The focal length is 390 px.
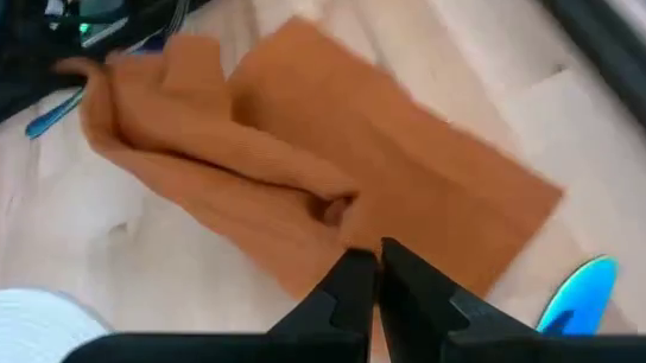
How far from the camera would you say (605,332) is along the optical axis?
0.164 metres

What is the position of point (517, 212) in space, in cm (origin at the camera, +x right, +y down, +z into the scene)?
(9.9, 1.6, 19.3)

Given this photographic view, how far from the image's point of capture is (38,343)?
0.920 ft

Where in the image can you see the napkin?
(336,211)

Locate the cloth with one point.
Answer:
[430, 183]

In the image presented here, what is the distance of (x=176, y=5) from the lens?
0.347 meters

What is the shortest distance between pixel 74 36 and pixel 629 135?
17.02 inches

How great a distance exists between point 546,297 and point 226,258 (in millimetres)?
183

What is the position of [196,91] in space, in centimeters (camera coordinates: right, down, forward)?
(-6.6, -4.7, 20.2)

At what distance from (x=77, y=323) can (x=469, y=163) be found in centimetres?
28.4

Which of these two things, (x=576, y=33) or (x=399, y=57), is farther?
(x=399, y=57)

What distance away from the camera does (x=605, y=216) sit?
179mm

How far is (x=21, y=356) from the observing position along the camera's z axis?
0.281m

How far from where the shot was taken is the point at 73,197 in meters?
0.323

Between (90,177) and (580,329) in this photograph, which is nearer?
(580,329)

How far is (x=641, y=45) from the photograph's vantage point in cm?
18.9

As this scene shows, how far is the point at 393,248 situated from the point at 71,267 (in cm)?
29.4

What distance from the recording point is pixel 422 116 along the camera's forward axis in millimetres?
225

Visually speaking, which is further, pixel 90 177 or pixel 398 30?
pixel 90 177
